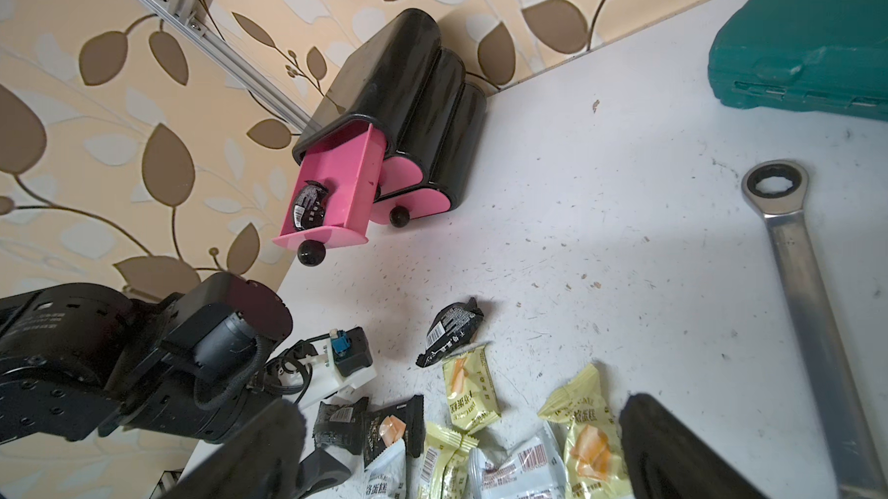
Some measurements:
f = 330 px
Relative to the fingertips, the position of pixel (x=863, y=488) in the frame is lower.
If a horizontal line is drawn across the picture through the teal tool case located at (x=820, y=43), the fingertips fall below it.
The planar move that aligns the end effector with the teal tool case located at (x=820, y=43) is 24.0 cm to the right and 9.5 cm up.
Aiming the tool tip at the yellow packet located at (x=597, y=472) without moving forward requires 8.8 cm to the right and 13.0 cm down.
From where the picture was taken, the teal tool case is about 21.8 cm away.
